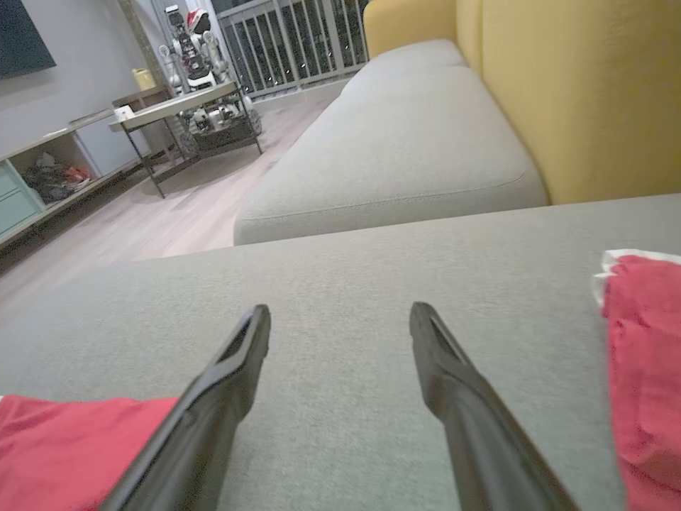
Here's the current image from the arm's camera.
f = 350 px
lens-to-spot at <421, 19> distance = 198.8 centimeters.
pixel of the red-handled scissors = Not in frame.
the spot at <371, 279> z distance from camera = 31.9 centimeters.
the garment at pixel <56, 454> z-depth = 20.2 centimeters.
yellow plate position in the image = Not in this picture.
